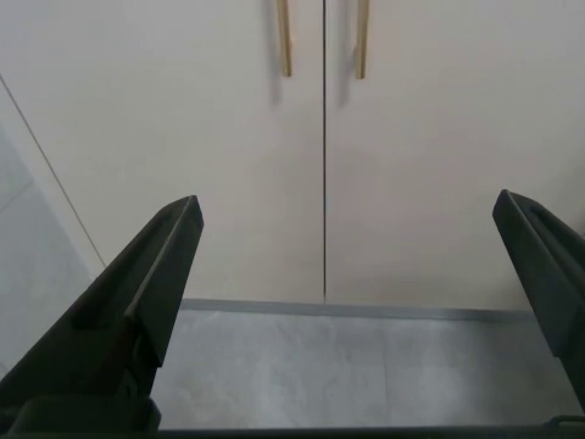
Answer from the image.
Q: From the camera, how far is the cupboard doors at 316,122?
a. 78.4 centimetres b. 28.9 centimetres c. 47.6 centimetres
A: c.
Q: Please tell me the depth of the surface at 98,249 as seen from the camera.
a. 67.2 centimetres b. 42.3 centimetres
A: a.
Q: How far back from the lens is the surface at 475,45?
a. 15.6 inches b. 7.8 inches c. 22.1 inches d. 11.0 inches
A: a.
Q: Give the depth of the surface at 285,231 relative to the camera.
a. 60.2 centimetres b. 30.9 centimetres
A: a.
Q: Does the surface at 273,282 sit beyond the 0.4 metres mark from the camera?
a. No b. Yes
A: b.
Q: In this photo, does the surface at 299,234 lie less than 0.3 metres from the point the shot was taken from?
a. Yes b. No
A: b.
